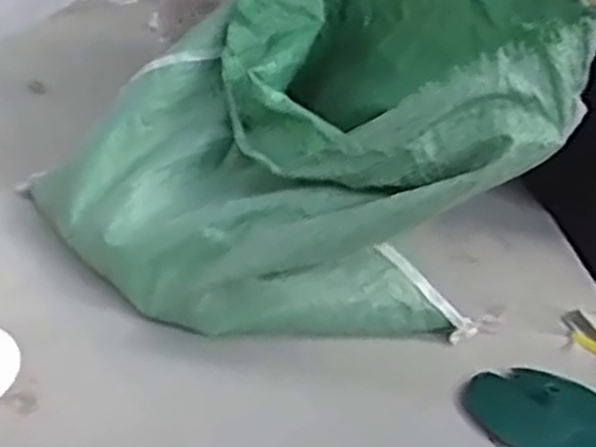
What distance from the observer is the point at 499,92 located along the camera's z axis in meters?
0.42

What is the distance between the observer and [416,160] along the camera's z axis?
422 mm

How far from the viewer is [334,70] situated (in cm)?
59.9

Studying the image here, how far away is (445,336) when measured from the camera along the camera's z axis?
0.51 metres

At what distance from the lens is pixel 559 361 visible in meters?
0.51

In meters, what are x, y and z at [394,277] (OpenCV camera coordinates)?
(0.053, 0.031, 0.498)

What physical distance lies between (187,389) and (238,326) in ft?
0.20

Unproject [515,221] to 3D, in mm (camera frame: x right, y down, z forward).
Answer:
(163, -1, 694)

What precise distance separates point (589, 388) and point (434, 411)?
10.0 cm

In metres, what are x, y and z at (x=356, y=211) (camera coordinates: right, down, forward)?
(0.026, -0.005, 0.412)

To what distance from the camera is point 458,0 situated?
53.7 cm

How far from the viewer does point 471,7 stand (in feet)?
1.74

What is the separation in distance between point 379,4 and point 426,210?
0.698 feet

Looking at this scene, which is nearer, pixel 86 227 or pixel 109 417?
pixel 109 417

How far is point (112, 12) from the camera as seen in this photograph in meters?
1.28

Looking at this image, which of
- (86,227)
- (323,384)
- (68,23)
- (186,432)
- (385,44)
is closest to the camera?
(186,432)

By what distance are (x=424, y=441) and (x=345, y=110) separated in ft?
0.75

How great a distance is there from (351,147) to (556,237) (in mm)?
295

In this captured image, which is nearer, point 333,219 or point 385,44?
point 333,219

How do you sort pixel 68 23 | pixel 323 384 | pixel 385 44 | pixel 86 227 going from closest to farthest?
1. pixel 323 384
2. pixel 86 227
3. pixel 385 44
4. pixel 68 23

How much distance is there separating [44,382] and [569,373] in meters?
0.28

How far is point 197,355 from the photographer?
0.45 m
